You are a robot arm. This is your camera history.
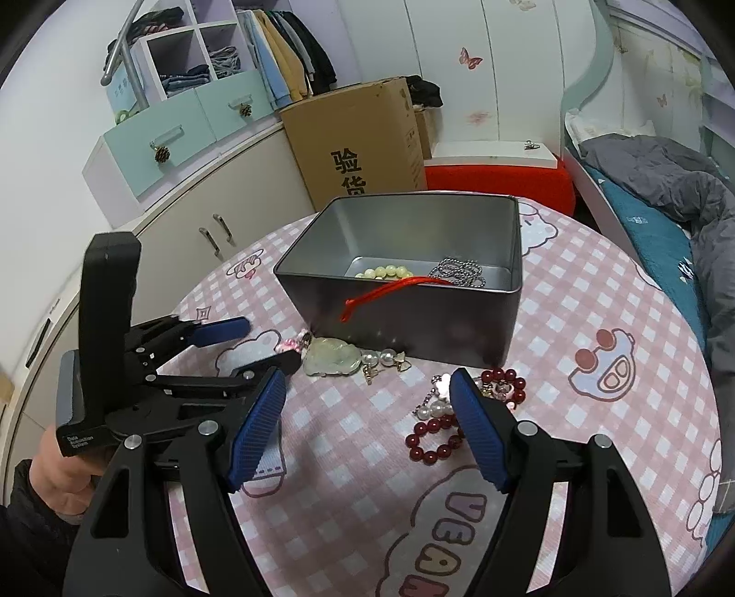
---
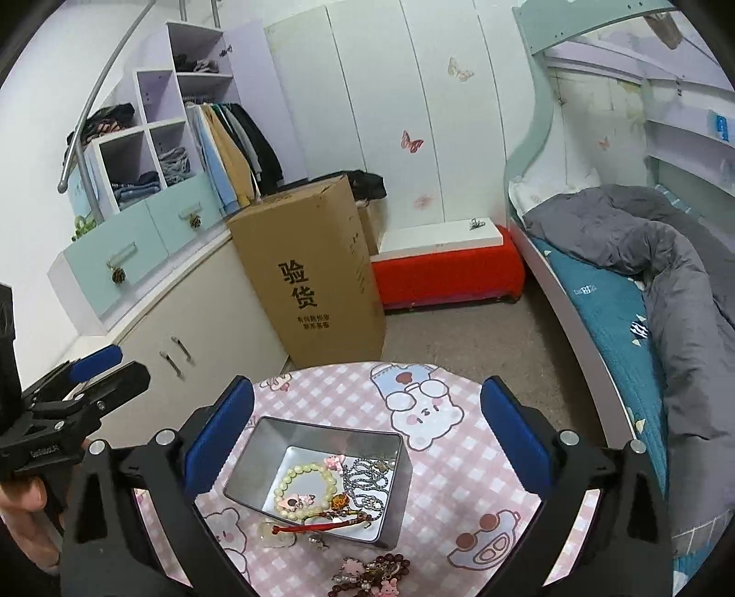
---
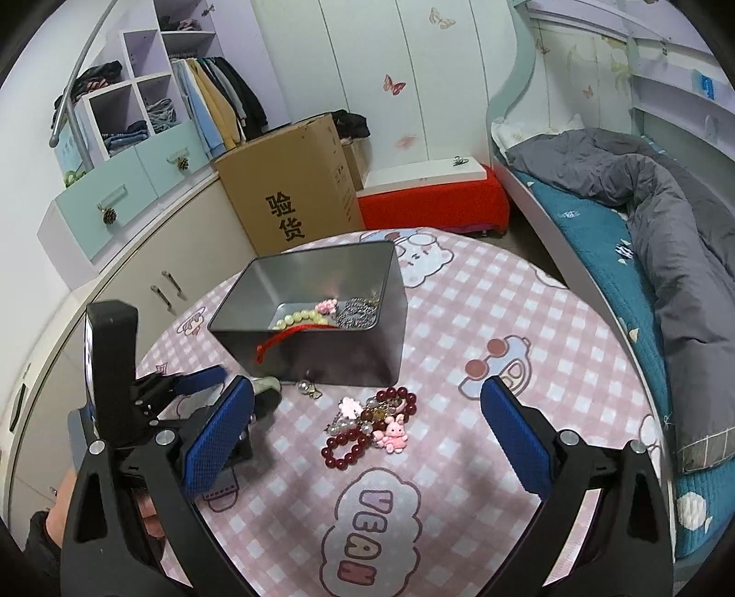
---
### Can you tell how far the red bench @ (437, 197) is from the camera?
130.7 cm

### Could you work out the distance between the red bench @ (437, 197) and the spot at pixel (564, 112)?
104.6 cm

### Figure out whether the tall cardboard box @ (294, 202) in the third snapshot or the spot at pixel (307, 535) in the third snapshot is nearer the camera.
the spot at pixel (307, 535) in the third snapshot

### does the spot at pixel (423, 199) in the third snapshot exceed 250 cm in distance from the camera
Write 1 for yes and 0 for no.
0

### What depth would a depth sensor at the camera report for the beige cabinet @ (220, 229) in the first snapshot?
78.0 cm

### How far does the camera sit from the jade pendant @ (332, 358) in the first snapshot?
19.3 cm

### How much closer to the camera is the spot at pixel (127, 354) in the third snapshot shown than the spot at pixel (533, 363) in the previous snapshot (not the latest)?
96.2 cm

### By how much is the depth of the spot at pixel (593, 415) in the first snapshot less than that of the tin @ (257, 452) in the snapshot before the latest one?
11.9 cm

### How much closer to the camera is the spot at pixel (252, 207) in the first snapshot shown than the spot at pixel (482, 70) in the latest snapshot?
17.6 cm

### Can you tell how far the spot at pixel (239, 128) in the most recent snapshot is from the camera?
108.5 cm

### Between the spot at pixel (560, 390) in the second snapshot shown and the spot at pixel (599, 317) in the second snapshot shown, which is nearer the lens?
the spot at pixel (599, 317) in the second snapshot shown

